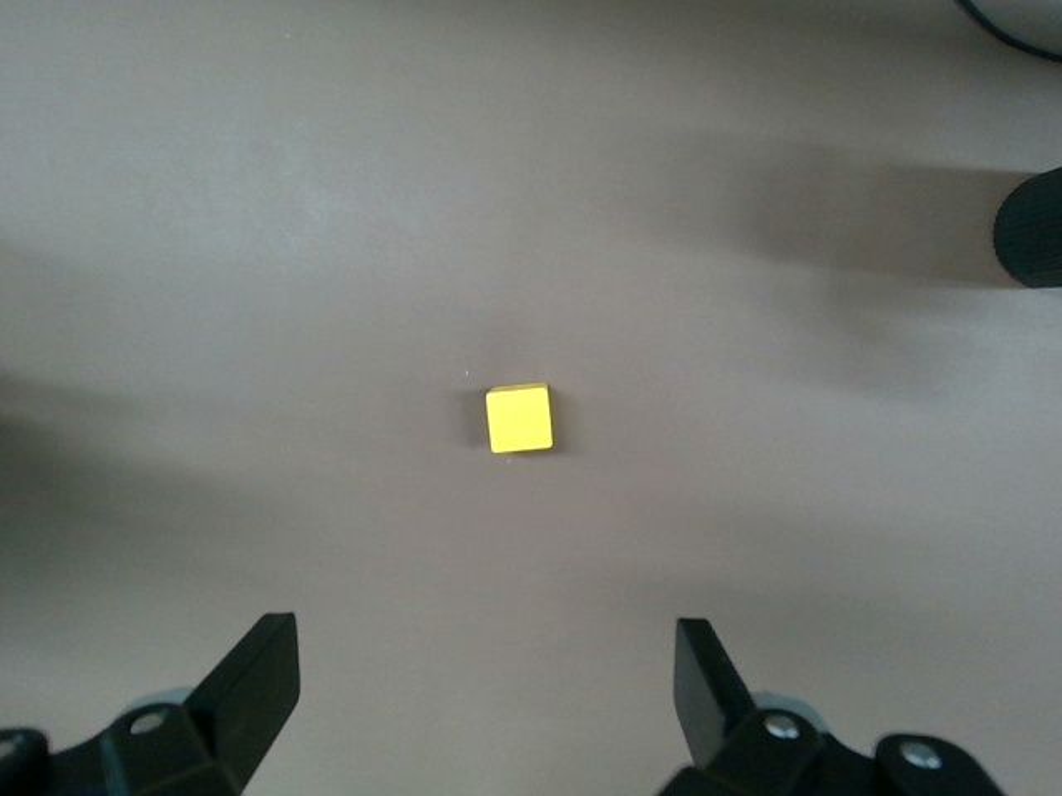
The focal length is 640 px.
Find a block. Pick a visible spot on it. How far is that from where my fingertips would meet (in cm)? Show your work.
Where the fingertips would meet: pixel (492, 634), depth: about 16.4 cm
Block: pixel (518, 410), depth: about 51.4 cm
Forward = object depth - fingertip depth = 51.4 - 16.4 = 35.0 cm
Right of the fingertips: about -0.3 cm
Down from the fingertips: about -5.2 cm
Total distance = sqrt(forward^2 + right^2 + down^2) = sqrt(35.0^2 + (-0.3)^2 + (-5.2)^2) = 35.4 cm
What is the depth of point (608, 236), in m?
0.55
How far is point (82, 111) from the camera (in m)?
0.55
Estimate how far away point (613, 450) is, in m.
0.57
